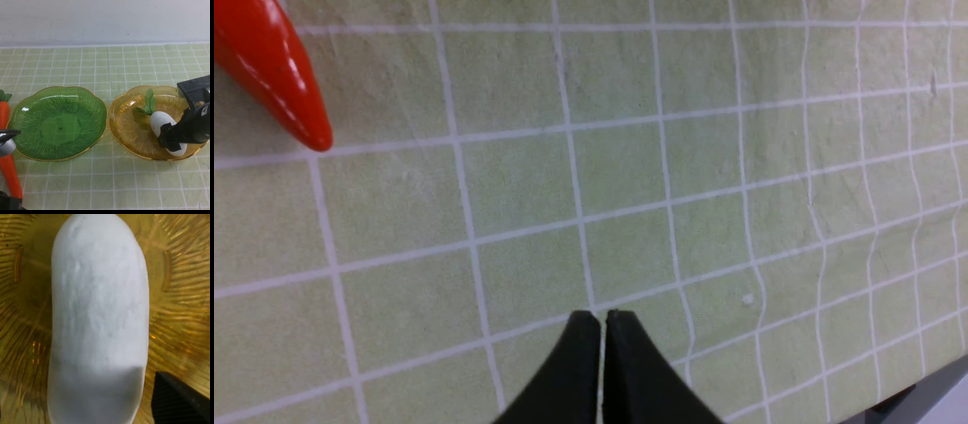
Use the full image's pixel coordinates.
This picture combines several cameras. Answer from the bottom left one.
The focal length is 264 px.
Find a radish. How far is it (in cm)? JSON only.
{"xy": [98, 313], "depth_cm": 12.4}
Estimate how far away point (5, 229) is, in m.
0.183
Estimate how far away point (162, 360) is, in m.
0.167
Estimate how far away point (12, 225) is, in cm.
18.2
